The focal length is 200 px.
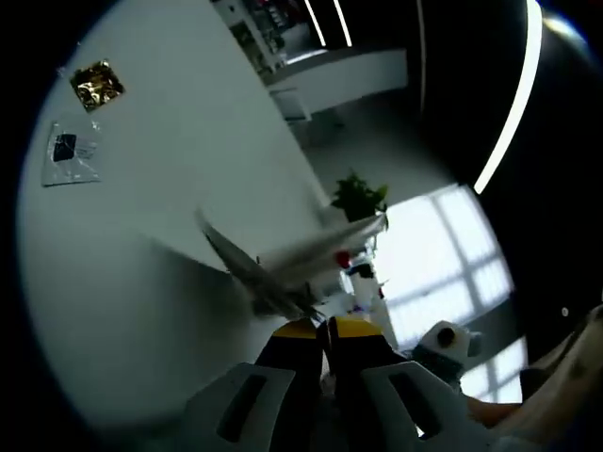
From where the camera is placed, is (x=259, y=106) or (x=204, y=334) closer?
(x=204, y=334)

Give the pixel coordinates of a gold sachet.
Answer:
[97, 83]

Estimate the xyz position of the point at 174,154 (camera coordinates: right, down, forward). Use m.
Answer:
(-0.170, -0.089, 0.173)

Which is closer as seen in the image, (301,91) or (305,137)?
(301,91)

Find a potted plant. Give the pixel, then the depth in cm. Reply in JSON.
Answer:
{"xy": [360, 196], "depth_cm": 98.9}

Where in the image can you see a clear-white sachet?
[66, 151]

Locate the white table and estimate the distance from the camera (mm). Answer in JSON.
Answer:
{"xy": [160, 282], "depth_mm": 119}

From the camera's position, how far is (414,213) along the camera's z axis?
2.338m

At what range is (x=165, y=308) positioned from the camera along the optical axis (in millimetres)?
114

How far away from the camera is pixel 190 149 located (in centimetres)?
20.4

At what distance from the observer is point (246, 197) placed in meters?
0.325

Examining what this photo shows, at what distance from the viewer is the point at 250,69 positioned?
625 millimetres

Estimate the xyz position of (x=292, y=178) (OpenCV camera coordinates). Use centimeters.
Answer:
(-10.5, -19.7, 71.5)

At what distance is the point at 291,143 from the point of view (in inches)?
38.10

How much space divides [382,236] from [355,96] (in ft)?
6.578

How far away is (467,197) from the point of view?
2.174 meters

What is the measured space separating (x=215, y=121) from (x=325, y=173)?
2.583 metres

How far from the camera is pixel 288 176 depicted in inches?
26.30

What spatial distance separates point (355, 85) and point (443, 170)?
1.717m

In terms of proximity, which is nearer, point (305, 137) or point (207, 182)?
point (207, 182)

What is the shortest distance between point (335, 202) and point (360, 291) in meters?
0.420
